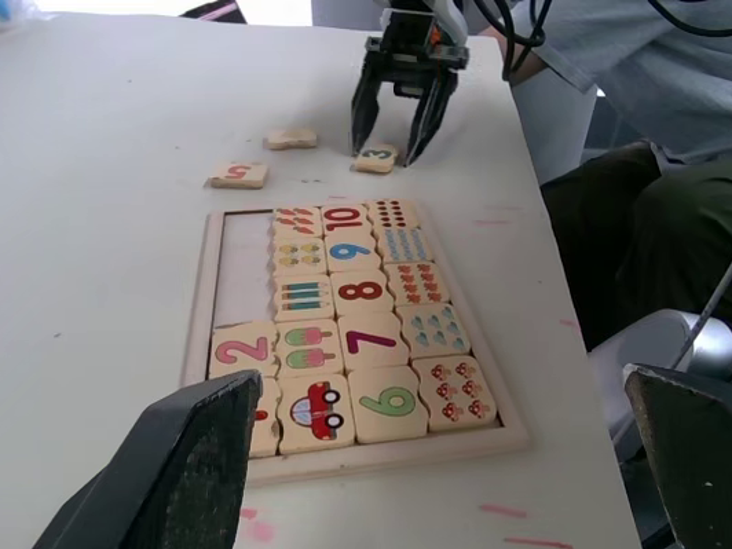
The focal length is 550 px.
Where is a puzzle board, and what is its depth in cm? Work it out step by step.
Position in the image: (336, 299)
Endpoints: (186, 356), (475, 319)
Apparent size = √((475 - 186)² + (356 - 319)²) = 291 px
True size ≈ 13.2 cm
Distance = focal length · true size / apparent size = 550 · 13.2 / 291 = 24.9 cm
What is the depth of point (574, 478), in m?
0.196
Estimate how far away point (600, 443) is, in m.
0.209
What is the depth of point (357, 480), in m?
0.191
